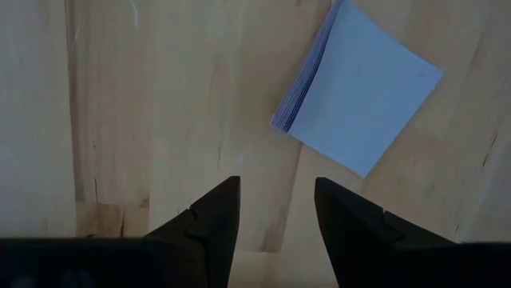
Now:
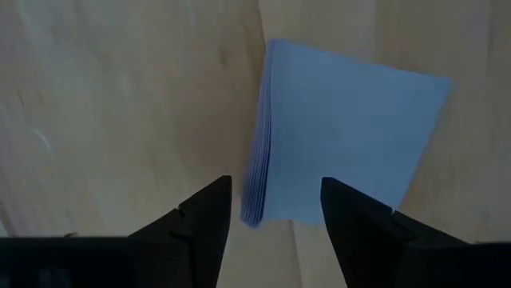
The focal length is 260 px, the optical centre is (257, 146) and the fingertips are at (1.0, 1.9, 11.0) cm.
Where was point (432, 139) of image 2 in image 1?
[415, 119]
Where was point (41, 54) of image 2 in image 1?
out of view
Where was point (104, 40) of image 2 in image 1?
out of view
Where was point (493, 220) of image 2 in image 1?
[434, 193]
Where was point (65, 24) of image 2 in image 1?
out of view
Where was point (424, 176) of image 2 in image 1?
[400, 146]
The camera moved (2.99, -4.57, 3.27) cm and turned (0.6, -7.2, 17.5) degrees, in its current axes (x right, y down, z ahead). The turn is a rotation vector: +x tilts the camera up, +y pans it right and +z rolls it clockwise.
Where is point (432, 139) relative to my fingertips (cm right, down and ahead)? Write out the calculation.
Same point in image 1: (415, 119)
Lens distortion: small
Corrected for the turn = (415, 119) rotated by (-0.6, 7.2, -17.5) degrees = (446, 64)
Shift in y = 64 - 139 = -75 px
Pixels from centre = 64 - 146 = -82 px
Depth = (focal length * move down - pixels from centre * move ahead) / shift = (260 * (-4.57) - (-82) * 3.27) / (-75) = (-1188.2 - (-268.14)) / (-75) = -920.06 / (-75) = 12.3 cm
Right of the camera = (x - centre x) * depth / focal length = (432 - 257) * 12.3 / 260 = 8.3 cm
Down from the camera = (y - centre y) * depth / focal length = (139 - 146) * 12.3 / 260 = -0.3 cm
Offset = (right, down, depth) - fingertips = (8.3, -0.3, 12.3) - (1.0, 1.9, 11.0) = (7.3, -2.2, 1.3) cm
Between the fingers? no
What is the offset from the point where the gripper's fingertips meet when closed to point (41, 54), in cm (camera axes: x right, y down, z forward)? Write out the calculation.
Same point in image 1: out of view, so can't triangulate
Depth by eye ≈ 10.4 cm
Right of the camera ≈ -8.8 cm
Down from the camera ≈ -3.8 cm
Offset = (right, down, depth) - fingertips = (-8.8, -3.8, 10.4) - (1.0, 1.9, 11.0) = (-9.8, -5.7, -0.6) cm
Between the fingers? no
